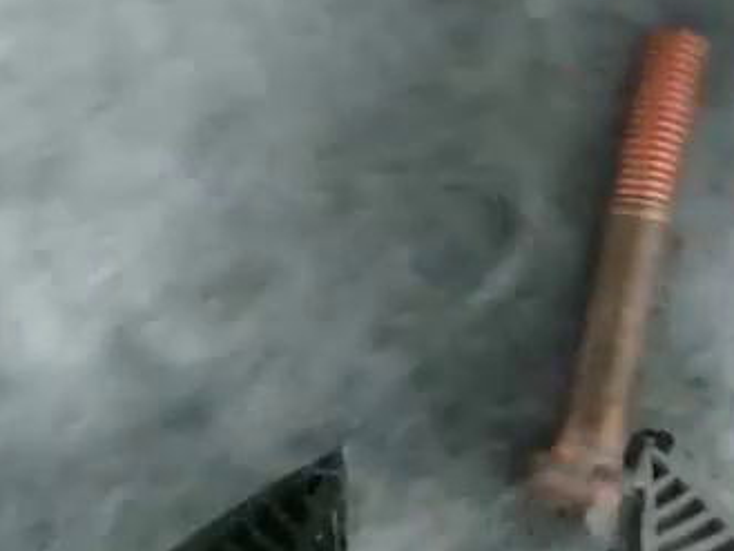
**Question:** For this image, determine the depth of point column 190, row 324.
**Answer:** about 16.3 centimeters

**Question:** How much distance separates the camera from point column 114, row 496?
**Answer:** about 16.3 centimeters

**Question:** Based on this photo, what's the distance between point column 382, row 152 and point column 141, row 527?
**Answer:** about 7.2 centimeters

